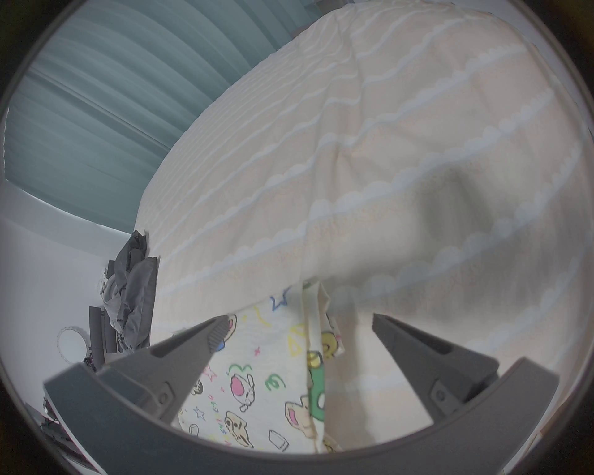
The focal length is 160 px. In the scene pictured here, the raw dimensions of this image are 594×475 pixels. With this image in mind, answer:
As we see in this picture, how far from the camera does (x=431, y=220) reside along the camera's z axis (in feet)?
0.336

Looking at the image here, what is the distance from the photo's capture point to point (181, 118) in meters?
0.909

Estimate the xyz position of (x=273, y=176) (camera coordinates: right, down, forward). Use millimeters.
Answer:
(-31, -80, 203)

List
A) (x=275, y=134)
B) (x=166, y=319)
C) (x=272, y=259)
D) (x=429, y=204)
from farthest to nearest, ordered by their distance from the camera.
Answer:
(x=166, y=319), (x=275, y=134), (x=272, y=259), (x=429, y=204)

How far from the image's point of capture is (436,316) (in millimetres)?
86

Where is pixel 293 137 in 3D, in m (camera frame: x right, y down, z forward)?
(-0.005, -0.143, 0.207)

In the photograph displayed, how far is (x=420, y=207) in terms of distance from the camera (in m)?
0.108

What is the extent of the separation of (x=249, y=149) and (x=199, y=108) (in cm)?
123.8

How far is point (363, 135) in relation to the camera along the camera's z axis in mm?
145

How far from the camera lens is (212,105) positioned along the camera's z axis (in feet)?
2.194

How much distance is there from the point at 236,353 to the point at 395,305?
5.42 inches

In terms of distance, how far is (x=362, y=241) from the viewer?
0.126m

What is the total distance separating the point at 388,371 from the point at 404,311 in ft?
0.165

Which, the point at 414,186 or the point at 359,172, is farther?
the point at 359,172

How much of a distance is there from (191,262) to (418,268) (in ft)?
1.054

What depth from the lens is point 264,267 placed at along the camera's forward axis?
0.559 feet

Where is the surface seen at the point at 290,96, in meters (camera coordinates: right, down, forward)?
(-0.013, -0.278, 0.255)

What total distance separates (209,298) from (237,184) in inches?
7.09

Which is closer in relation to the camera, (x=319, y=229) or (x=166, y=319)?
(x=319, y=229)

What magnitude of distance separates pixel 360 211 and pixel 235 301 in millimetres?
170

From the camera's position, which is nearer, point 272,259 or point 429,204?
point 429,204

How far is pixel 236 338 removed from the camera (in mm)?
124

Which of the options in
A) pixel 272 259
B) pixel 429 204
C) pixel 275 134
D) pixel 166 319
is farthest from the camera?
pixel 166 319
